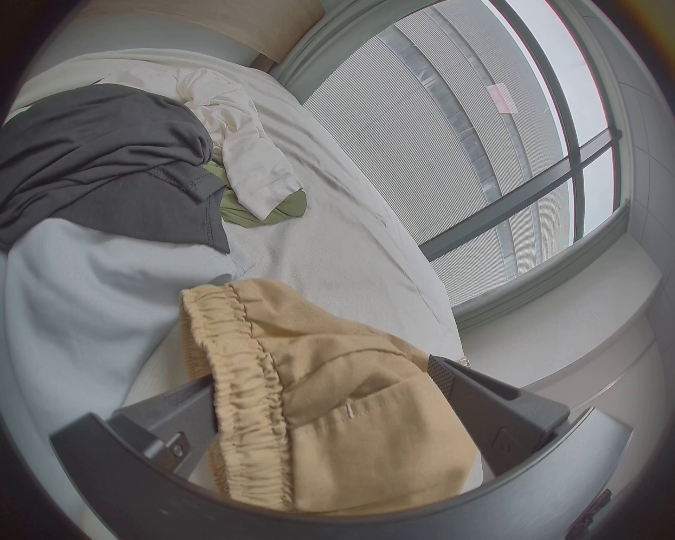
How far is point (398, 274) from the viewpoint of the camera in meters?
0.51

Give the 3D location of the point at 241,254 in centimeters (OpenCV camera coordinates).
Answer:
(-9.3, -1.6, 16.6)

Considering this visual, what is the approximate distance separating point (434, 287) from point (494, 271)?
0.92 metres

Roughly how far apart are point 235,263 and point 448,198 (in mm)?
1406

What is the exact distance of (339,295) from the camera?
0.26m

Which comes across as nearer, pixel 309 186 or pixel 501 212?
pixel 309 186

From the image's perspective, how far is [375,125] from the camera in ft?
2.92

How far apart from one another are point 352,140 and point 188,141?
3.629ft

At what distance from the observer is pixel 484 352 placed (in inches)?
54.95

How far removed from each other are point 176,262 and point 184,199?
0.06 metres

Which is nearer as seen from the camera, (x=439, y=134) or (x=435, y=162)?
(x=439, y=134)

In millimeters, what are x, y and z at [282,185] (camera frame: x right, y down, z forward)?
(-76, -118, 234)

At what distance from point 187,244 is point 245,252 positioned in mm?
70

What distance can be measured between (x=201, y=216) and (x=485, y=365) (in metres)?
2.17

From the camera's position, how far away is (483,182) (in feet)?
3.26

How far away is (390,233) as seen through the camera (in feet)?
2.25

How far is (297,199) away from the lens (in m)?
0.27

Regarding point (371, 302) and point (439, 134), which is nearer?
point (371, 302)

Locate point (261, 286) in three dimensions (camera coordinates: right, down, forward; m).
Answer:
(-0.048, 0.010, 0.110)

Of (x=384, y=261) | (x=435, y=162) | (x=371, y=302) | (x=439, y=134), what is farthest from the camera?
(x=435, y=162)

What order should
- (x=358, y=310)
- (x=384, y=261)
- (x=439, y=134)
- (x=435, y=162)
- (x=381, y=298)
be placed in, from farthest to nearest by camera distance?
(x=435, y=162) > (x=439, y=134) > (x=384, y=261) > (x=381, y=298) > (x=358, y=310)

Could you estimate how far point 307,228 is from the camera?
0.28 metres

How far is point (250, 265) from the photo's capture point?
172 millimetres
